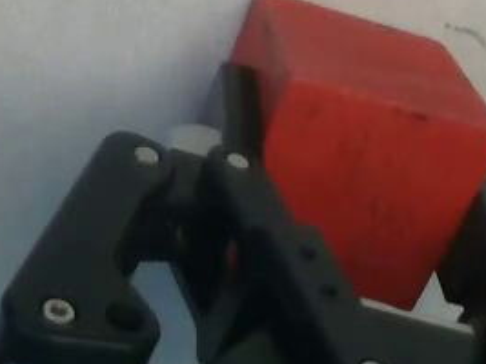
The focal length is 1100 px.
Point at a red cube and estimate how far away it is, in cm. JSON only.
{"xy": [363, 166], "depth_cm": 21.9}
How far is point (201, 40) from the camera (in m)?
0.257
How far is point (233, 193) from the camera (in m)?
0.184
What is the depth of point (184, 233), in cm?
20.3
